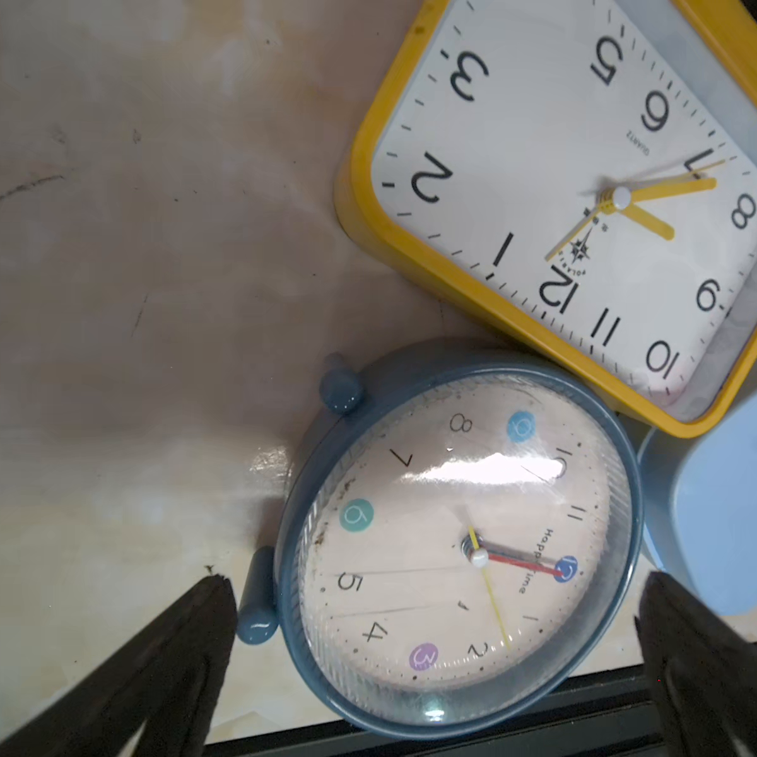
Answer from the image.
how far away is the round blue-grey clock at 439,585 from the camera in this shot
No need to be exact.
approx. 14 cm
For the hand to aim right at the yellow rectangular clock at 582,175, up or down according to its camera?
up
Along the line the hand is pointing, how far ahead of the fingertips does the yellow rectangular clock at 582,175 lie? No need to be exact.
approx. 7 cm
Relative to the hand, does the yellow rectangular clock at 582,175 fall on the left or right?
right
